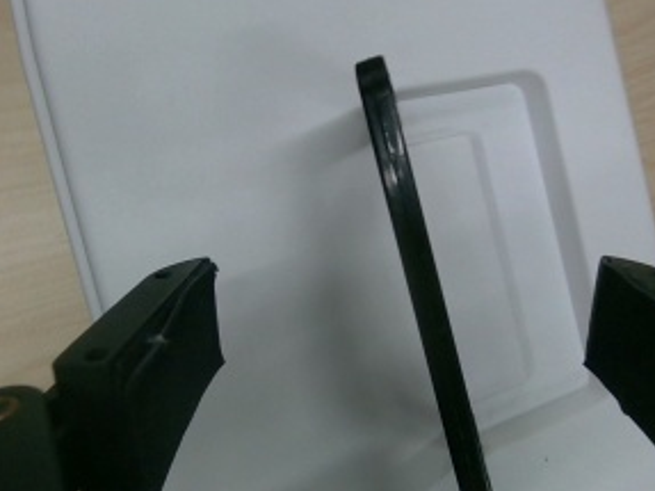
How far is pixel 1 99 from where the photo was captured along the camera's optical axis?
244mm

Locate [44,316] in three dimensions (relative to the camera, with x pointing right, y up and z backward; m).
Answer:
(-0.135, -0.034, -0.243)

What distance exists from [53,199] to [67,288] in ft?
0.143

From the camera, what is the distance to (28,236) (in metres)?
0.244

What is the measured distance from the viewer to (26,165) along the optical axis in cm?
24.5

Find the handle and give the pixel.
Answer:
(421,323)

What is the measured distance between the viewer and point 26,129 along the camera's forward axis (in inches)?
9.68

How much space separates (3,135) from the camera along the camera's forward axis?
0.243 m

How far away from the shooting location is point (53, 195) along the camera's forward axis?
0.247 meters

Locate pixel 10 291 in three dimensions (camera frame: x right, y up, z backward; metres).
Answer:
(-0.149, -0.022, -0.241)

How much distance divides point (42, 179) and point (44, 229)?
2.4 centimetres

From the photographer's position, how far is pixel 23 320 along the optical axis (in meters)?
0.242

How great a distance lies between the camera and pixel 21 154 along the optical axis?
0.804 ft
